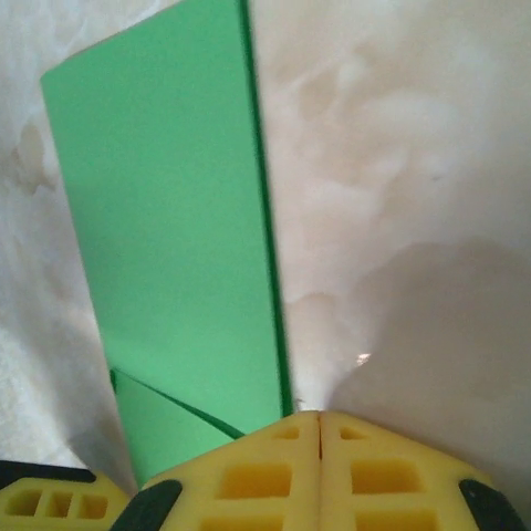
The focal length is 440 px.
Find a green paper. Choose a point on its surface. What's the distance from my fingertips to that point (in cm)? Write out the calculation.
Where the fingertips would meet: pixel (318, 434), depth ≈ 9.3 cm
Green paper: pixel (154, 113), depth ≈ 10.9 cm
Ahead = object depth - fingertip depth = 10.9 - 9.3 = 1.6 cm
Right of the fingertips ≈ -4.1 cm
Down from the fingertips ≈ -7.5 cm
Distance = sqrt(ahead^2 + right^2 + down^2) = sqrt(1.6^2 + (-4.1)^2 + (-7.5)^2) = 8.7 cm
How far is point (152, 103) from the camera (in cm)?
10.9
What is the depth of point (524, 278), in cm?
6.1
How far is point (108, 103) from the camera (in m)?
0.123
